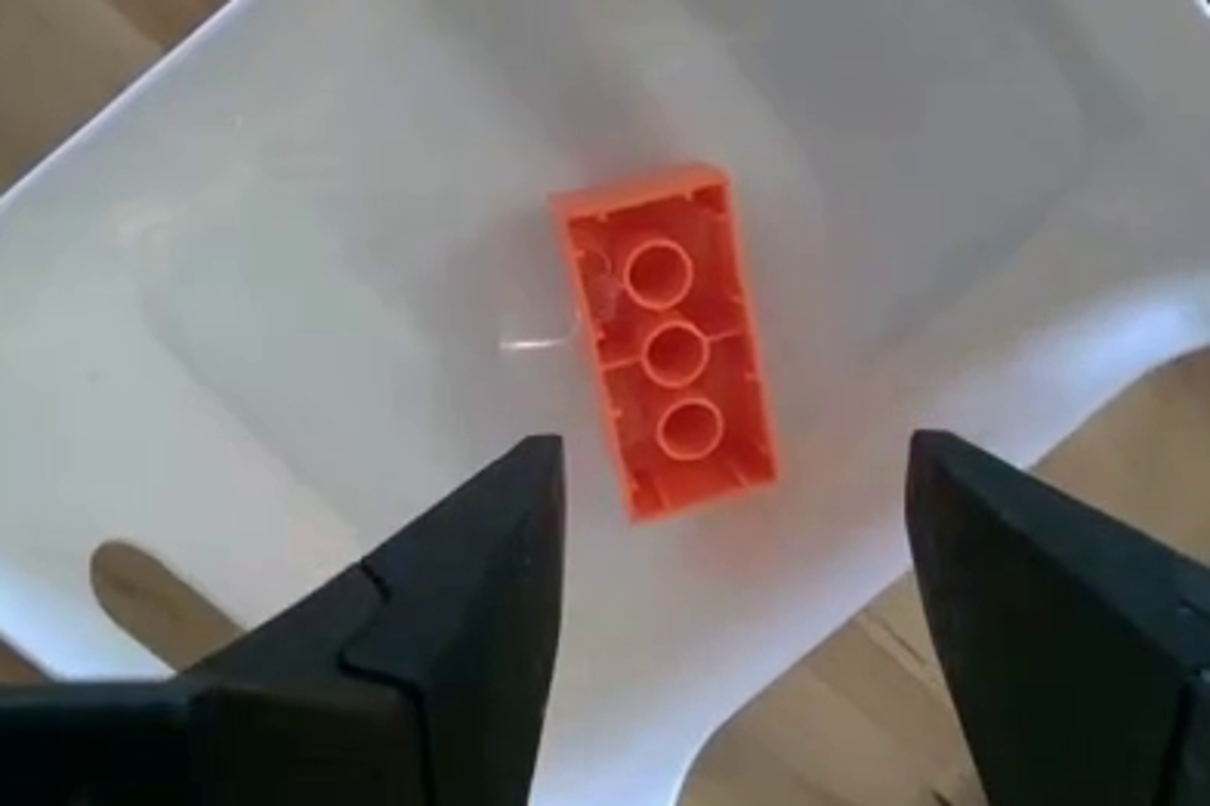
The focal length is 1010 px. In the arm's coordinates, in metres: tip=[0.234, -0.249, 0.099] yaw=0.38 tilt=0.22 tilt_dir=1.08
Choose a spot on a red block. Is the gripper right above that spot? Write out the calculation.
Red block: at (671, 341)
Where the gripper would land: (635, 306)
Offset right in the picture ~ 0.007 m
Offset up in the picture ~ -0.008 m
Picture right, in the arm's axes = (cos(yaw), sin(yaw)) = (cos(0.38), sin(0.38)) = (0.929, 0.371)
Picture up, in the arm's axes = (-sin(yaw), cos(yaw)) = (-0.371, 0.929)
Move = offset right * picture right + offset up * picture up = 0.007 * (0.929, 0.371) + (-0.008) * (-0.371, 0.929) = (0.009, -0.005) m
New position = tip + move = (0.234, -0.249) + (0.009, -0.005) = (0.243, -0.254) m
Distance to move = sqrt(0.009**2 + (-0.005)**2) = 0.010 m
Lined up (within 0.02 m)? 0.010 < 0.02, so yes
